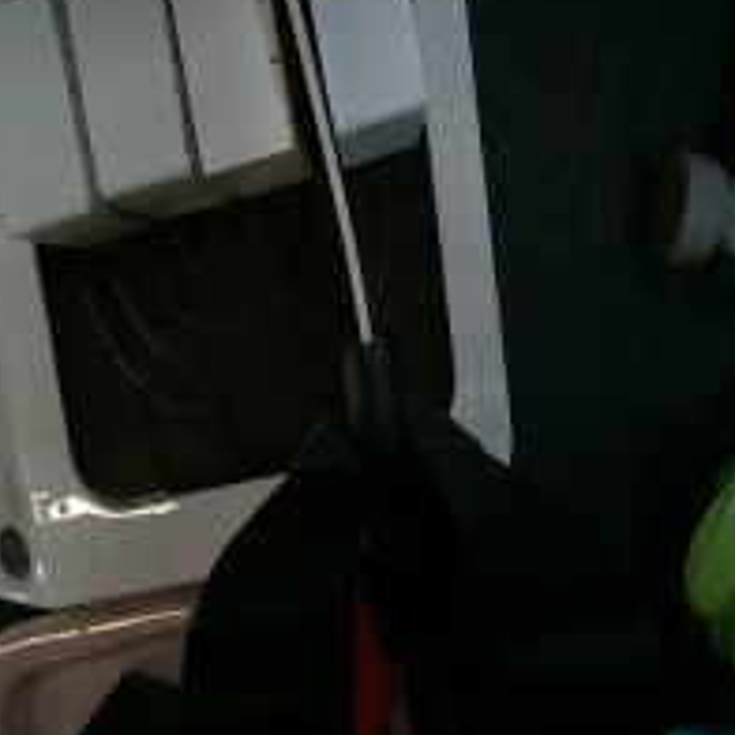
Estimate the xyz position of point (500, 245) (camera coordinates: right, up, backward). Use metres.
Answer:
(0.045, 0.031, -0.202)

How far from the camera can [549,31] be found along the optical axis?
0.646 ft

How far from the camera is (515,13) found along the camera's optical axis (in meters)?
0.197

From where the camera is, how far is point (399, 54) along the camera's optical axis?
0.458ft

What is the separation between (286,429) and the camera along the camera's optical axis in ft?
0.637

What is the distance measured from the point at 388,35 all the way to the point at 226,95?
0.039m

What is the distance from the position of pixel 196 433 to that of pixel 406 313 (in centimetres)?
7.5

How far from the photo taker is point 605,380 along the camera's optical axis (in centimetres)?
20.5

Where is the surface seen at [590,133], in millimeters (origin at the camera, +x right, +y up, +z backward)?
(75, 59, -199)

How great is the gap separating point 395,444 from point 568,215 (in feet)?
0.394

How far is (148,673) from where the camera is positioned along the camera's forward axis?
0.211 metres

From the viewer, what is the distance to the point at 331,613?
0.075 m

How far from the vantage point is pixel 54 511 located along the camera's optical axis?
0.586 ft

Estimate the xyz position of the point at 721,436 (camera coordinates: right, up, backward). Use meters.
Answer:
(0.125, -0.018, -0.206)

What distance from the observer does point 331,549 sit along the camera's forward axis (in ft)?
0.288

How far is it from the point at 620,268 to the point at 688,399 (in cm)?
4.2

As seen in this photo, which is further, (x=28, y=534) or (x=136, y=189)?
(x=28, y=534)

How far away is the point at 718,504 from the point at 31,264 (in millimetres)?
213

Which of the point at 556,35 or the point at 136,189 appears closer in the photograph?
the point at 136,189

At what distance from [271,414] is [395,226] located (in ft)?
0.199

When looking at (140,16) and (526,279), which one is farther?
(526,279)
